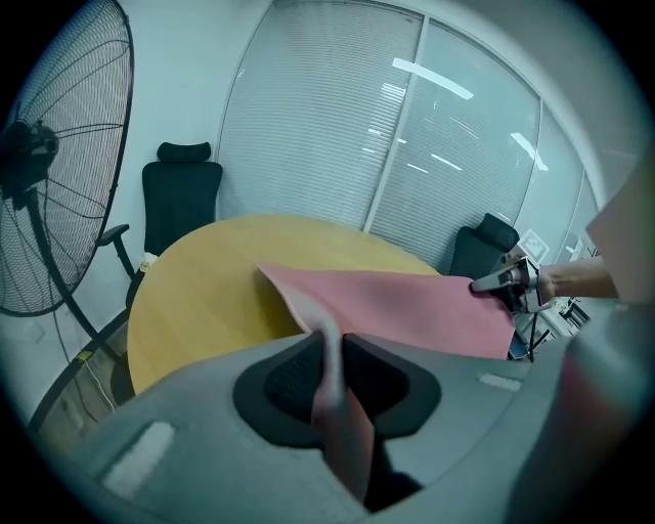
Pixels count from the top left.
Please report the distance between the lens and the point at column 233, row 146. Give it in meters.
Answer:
0.779 meters
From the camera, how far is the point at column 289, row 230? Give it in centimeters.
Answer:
60.1 centimeters
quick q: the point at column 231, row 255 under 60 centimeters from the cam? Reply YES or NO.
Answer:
YES
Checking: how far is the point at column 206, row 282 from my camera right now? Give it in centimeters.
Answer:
25.8 centimeters
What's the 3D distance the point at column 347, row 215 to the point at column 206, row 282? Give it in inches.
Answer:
31.5 inches
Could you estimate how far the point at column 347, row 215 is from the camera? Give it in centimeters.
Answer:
90.4 centimeters
